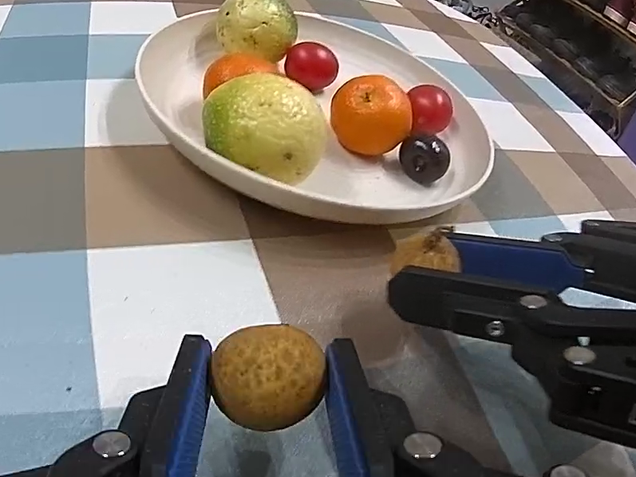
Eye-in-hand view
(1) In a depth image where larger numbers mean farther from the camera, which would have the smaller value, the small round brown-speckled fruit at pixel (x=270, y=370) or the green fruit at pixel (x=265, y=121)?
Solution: the small round brown-speckled fruit
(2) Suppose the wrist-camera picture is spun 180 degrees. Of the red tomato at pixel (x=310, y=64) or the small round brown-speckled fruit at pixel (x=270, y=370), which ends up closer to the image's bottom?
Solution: the red tomato
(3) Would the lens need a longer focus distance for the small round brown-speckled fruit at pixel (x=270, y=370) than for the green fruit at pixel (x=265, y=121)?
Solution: no
